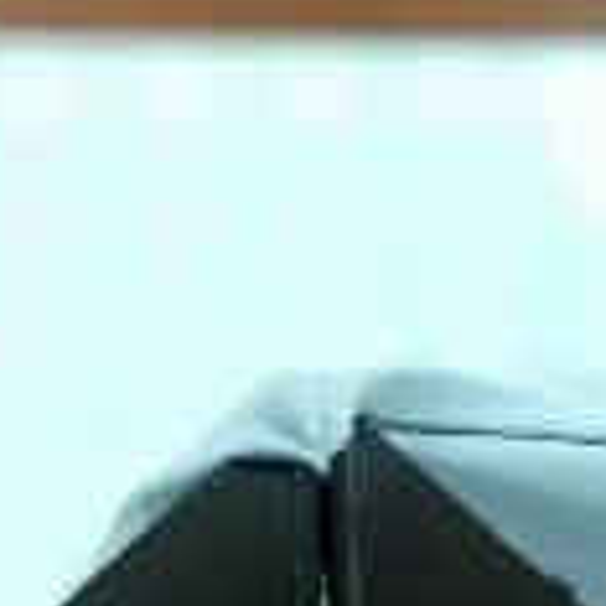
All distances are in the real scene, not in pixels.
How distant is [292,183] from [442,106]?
100 millimetres

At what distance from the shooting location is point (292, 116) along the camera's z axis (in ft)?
2.213

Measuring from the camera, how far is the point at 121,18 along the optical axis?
69.8 centimetres

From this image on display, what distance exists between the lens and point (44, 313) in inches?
23.96

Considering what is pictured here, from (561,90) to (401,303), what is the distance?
0.559 ft

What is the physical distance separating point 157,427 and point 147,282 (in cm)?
7.8

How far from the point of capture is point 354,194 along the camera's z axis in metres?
0.652

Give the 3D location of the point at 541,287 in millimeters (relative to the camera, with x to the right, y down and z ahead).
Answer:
(121, -8, 631)

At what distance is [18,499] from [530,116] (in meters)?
0.340

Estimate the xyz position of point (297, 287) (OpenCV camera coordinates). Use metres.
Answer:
(-0.003, -0.008, 0.623)

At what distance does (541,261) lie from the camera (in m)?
0.638

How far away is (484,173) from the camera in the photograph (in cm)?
66.3

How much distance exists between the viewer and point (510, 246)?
64.2 cm

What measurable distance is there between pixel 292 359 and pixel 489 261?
11.6 cm

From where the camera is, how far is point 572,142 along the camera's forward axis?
2.225 feet

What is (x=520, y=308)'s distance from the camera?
2.049ft

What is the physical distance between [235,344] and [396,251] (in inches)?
3.85

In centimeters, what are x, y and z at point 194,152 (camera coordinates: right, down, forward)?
(-5.8, -8.0, 66.0)
